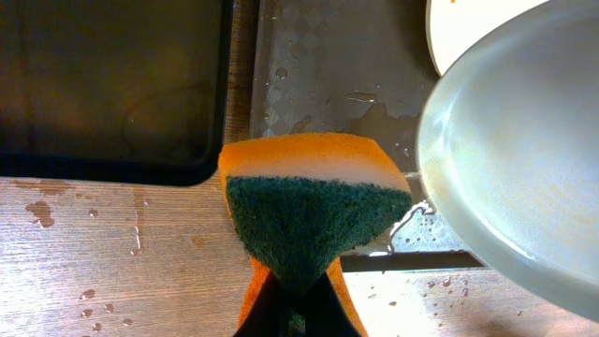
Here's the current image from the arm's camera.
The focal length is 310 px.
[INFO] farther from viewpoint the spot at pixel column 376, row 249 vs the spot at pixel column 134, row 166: the spot at pixel column 376, row 249
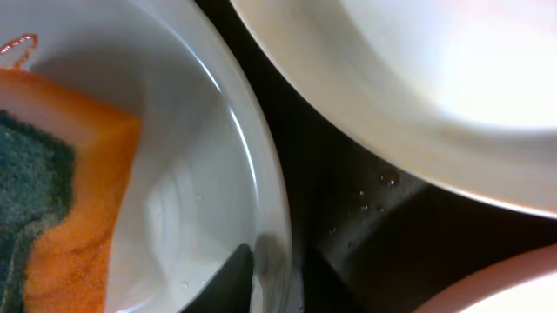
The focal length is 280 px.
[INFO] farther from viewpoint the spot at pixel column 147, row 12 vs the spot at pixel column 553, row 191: the spot at pixel column 147, row 12
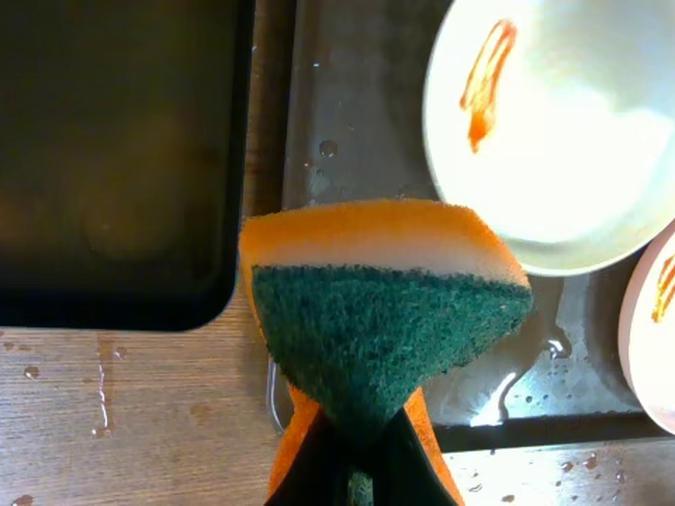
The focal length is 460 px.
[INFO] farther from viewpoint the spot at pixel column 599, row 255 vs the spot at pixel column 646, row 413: the spot at pixel column 646, row 413
